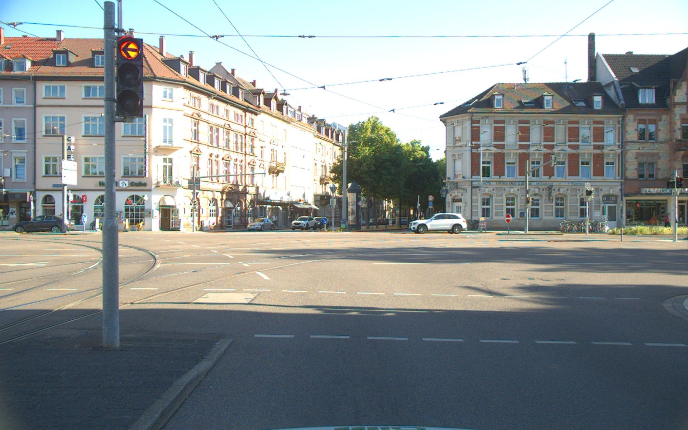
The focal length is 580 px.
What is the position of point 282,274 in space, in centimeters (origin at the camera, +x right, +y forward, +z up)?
(-155, 1345, -140)

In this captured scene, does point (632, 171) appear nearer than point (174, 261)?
No

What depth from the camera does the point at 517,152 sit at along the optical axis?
57.9 meters

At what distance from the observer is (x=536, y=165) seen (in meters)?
58.3

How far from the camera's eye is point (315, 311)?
28.4ft

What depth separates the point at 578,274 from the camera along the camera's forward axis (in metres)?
14.4

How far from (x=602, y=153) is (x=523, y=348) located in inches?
2243

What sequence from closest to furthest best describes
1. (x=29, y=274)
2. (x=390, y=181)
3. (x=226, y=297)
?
(x=226, y=297) → (x=29, y=274) → (x=390, y=181)

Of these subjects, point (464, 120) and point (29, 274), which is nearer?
point (29, 274)

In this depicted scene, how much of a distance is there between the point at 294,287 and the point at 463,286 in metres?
3.50

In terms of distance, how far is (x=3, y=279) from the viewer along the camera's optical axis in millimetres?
12383

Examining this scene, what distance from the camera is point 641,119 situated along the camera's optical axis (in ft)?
192

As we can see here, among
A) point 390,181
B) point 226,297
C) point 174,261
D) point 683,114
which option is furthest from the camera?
point 390,181

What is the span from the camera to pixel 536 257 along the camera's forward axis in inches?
763

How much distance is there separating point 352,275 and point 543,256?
900 cm

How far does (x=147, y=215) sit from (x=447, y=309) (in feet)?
173

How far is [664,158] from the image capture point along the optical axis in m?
58.1

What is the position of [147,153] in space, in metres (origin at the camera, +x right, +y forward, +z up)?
(-19.72, 56.52, 5.38)

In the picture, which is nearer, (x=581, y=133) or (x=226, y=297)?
(x=226, y=297)

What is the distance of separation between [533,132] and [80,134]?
148 ft

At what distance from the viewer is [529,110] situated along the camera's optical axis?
57.9 metres

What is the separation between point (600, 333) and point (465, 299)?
2877 mm

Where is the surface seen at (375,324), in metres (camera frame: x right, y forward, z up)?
(0.35, 7.77, -1.45)
